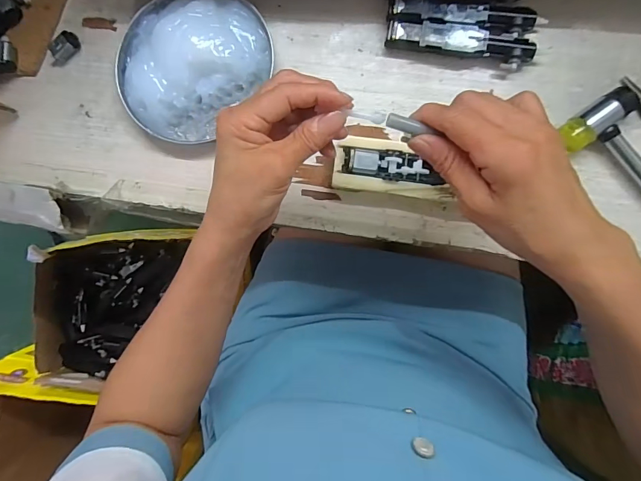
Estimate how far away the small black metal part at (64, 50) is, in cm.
39.4
